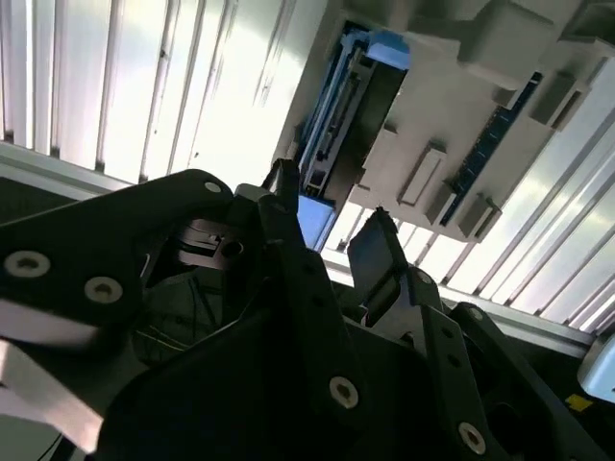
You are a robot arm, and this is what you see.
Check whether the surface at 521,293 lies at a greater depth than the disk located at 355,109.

yes

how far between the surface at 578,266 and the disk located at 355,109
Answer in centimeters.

35.6 centimeters

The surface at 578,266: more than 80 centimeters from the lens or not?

no

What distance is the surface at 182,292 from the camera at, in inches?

54.8 inches

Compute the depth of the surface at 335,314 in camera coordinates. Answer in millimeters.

79 millimeters

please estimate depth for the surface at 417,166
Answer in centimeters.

32.6 centimeters

